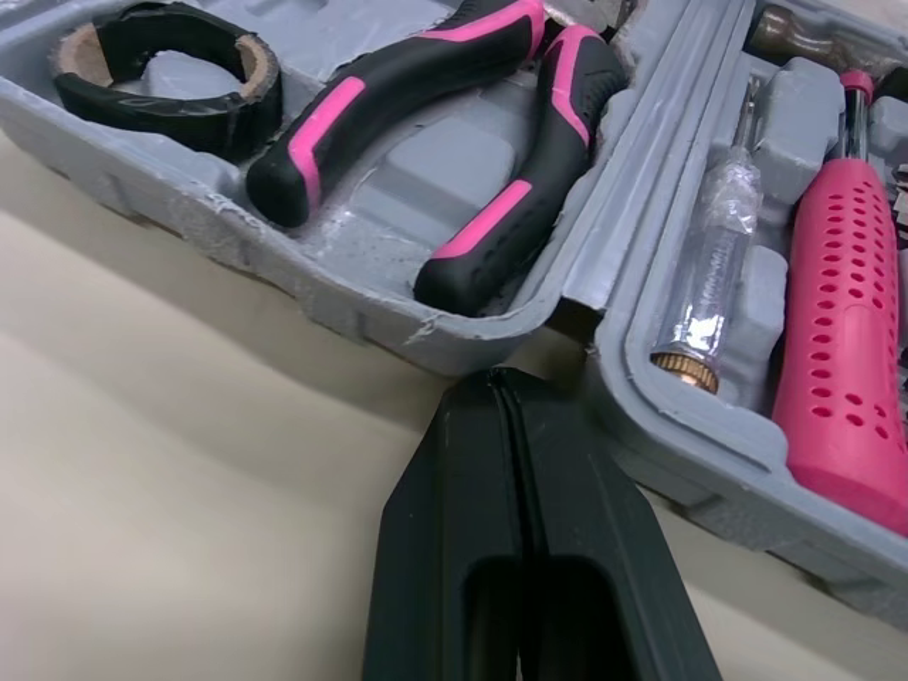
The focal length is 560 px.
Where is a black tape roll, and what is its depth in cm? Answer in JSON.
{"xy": [163, 64], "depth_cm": 12.0}
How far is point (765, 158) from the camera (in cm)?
13.9
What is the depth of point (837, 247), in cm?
11.8
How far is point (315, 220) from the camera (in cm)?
11.0
